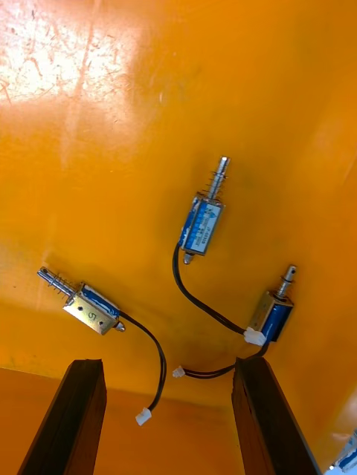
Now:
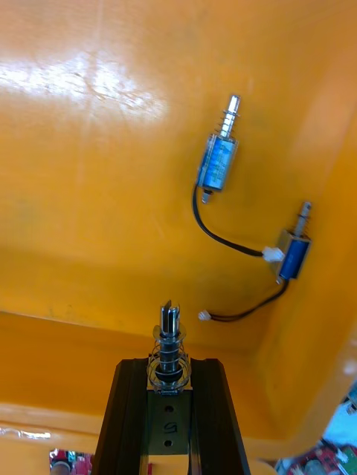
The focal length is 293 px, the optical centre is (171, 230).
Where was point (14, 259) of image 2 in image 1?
out of view
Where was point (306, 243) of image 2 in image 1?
[289, 308]
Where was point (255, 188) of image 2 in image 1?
[240, 248]
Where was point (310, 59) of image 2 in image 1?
[305, 125]
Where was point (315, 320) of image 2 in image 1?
[294, 394]
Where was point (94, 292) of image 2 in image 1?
[62, 343]
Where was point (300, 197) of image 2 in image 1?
[286, 259]
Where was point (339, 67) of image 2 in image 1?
[333, 135]
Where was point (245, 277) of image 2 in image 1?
[224, 335]
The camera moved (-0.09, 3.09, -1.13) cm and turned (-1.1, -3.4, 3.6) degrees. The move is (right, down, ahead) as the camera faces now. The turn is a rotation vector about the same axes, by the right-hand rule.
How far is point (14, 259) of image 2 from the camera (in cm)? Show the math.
Match in image 1: out of view, so can't triangulate
Estimated depth ≈ 19.8 cm
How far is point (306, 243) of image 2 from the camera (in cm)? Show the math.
Match in image 1: (289, 308)
Lens distortion: small
Corrected for the turn = (289, 308) rotated by (1.1, 3.4, -3.6) degrees = (314, 296)
Shift in y = 296 - 243 = 53 px
Pixels from centre = 296 - 230 = 66 px
Depth = (focal length × move down - pixels from centre × move ahead) / shift = (293 × 3.09 - 66 × (-1.13)) / 53 = (905.37 - (-74.58)) / 53 = 979.95 / 53 = 18.5 cm
